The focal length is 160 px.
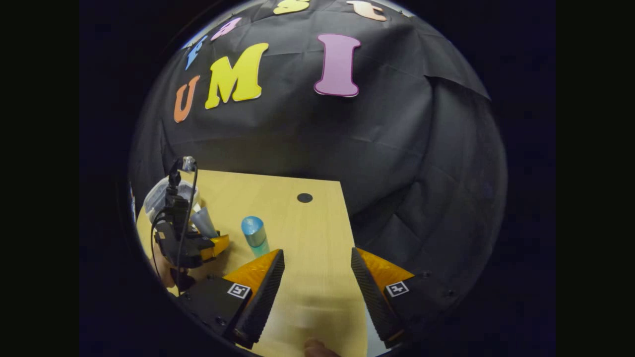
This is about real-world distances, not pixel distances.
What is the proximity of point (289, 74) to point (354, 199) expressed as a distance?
770 mm

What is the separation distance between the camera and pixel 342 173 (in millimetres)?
779

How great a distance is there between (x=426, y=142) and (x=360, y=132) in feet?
1.244

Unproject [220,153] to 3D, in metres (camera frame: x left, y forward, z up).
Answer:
(0.476, 0.682, 0.224)

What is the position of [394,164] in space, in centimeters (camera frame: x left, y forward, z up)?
(-39.3, 75.0, 17.0)

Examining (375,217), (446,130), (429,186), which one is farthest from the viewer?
(375,217)

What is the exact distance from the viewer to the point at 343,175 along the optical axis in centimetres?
78.6

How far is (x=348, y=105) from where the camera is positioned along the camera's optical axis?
1.881 ft

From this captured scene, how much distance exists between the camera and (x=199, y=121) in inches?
22.23

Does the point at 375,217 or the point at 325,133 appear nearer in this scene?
the point at 325,133

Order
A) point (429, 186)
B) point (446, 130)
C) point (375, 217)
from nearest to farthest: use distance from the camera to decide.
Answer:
point (446, 130) < point (429, 186) < point (375, 217)

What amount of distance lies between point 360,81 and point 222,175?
0.804m

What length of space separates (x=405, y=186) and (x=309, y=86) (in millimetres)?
767

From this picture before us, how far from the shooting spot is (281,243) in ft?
1.437

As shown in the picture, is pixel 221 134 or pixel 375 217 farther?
pixel 375 217

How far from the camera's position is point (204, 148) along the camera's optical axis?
649 mm

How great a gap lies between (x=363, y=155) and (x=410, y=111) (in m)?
0.347

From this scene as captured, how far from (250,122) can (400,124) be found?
670mm

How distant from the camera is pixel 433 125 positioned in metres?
0.586

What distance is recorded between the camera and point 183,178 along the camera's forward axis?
0.650 m

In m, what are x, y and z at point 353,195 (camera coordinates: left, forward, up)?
(-0.202, 0.863, -0.007)

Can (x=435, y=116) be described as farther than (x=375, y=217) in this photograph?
No

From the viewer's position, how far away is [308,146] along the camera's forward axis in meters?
0.687
